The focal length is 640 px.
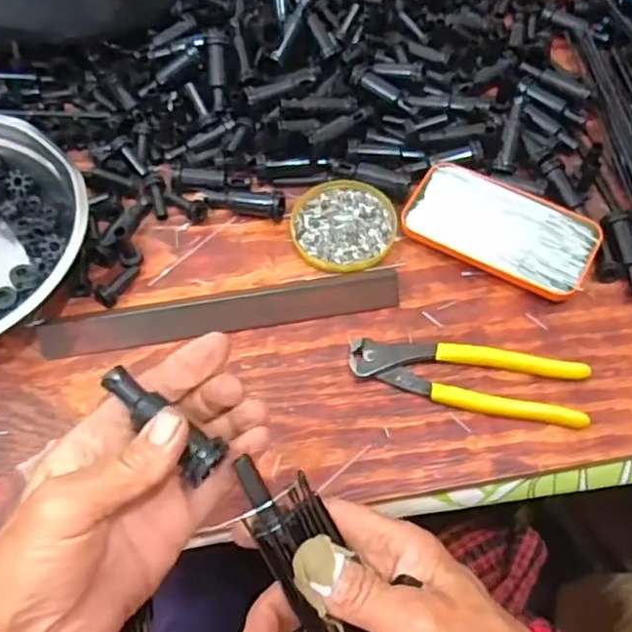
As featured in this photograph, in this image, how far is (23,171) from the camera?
1.759 feet

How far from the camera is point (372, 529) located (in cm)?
29.6

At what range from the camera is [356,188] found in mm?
540

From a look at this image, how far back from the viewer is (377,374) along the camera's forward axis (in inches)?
17.95

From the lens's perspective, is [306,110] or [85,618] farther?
[306,110]

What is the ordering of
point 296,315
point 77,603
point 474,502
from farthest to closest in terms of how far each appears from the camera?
1. point 296,315
2. point 474,502
3. point 77,603

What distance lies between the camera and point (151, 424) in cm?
28.2

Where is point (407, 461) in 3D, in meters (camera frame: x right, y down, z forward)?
(0.062, 0.099, 0.434)

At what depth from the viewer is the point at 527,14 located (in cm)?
63.1

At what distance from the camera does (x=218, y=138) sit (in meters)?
0.560

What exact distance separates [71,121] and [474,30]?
379mm

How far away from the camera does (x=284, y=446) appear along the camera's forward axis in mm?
442

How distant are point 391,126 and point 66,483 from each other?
0.425 metres

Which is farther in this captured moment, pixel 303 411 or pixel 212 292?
pixel 212 292

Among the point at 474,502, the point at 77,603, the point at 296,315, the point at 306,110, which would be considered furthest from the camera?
the point at 306,110

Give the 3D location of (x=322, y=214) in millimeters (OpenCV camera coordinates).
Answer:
(5, -84, 531)

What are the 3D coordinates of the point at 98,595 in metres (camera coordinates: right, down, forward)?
(-0.092, 0.118, 0.271)

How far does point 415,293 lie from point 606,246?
153 millimetres

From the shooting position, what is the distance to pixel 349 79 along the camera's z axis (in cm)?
56.9

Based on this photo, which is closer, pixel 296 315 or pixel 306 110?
pixel 296 315

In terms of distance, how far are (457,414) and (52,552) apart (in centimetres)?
28.6

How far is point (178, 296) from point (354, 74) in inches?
9.69

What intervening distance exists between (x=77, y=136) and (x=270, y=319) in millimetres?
258
